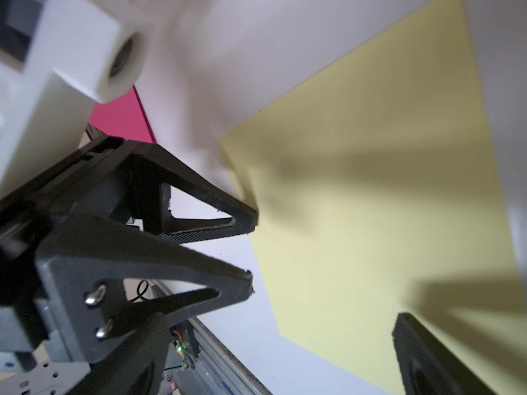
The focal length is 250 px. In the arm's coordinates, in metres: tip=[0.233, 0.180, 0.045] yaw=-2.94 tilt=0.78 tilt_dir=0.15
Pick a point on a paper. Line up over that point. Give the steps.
Paper: at (363, 166)
Going straight down, the gripper lands at: (340, 271)
Offset right in the image ≈ 0.005 m
Offset up in the image ≈ 0.053 m
Image right, in the arm's axes = (cos(yaw), sin(yaw)) = (cos(-2.94), sin(-2.94)) = (-0.980, -0.200)
Image up, in the arm's axes = (-sin(yaw), cos(yaw)) = (0.200, -0.980)
Move = offset right × image right + offset up × image up = 0.005 × (-0.980, -0.200) + 0.053 × (0.200, -0.980) = (0.006, -0.053) m
New position = tip + move = (0.233, 0.180) + (0.006, -0.053) = (0.239, 0.127) m
Length of the move = √(0.006² + (-0.053)²) = 0.053 m
Lined up already (within 0.02 m)? 0.053 ≥ 0.02, so no
